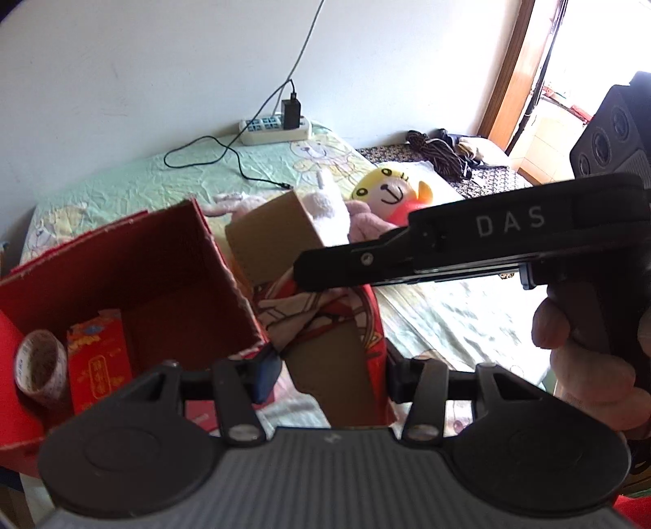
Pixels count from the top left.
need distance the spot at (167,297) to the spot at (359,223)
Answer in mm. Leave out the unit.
280
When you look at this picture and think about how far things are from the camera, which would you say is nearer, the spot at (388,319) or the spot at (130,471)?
spot at (130,471)
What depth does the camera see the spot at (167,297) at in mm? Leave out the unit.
352
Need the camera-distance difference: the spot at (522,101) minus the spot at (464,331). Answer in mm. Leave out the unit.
802
